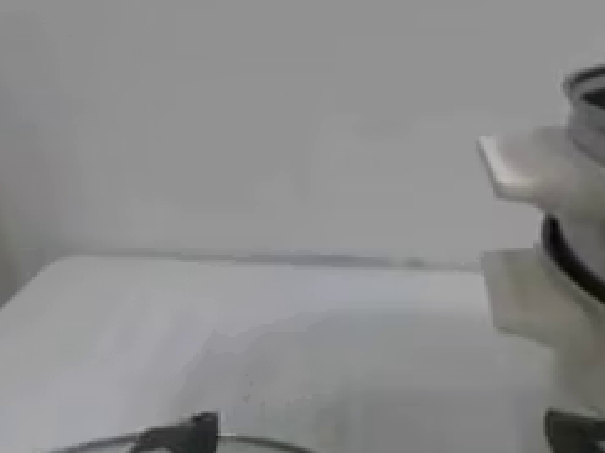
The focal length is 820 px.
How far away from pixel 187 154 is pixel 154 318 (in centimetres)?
16.0

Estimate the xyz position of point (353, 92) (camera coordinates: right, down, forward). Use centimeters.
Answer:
(4.4, -11.2, 68.7)

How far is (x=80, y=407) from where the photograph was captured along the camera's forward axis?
0.519 metres

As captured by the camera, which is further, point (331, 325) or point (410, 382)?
point (331, 325)

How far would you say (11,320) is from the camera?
63.3cm

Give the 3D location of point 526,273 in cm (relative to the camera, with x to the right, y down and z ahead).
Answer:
(10.4, 2.2, 37.1)

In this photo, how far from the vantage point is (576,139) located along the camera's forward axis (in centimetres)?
33.3

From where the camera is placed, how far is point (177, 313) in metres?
0.645

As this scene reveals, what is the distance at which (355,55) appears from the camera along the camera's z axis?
67.7cm

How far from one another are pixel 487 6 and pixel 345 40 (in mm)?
118

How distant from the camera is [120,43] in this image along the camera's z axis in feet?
2.282

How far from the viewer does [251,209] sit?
0.733 meters

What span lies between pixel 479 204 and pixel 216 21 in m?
0.273

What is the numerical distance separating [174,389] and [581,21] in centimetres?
42.6

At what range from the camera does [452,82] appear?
0.676 meters

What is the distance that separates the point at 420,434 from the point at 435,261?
0.264 m

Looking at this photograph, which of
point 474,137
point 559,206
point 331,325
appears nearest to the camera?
point 559,206

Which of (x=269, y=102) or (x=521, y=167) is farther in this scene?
(x=269, y=102)

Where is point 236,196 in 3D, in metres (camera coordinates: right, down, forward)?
(-0.057, -0.026, 0.730)

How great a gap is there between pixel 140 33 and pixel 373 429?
390 millimetres

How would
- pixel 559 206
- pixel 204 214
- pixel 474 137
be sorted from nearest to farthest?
pixel 559 206, pixel 474 137, pixel 204 214

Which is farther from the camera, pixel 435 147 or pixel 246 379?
pixel 435 147

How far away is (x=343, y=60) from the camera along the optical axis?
26.74 inches
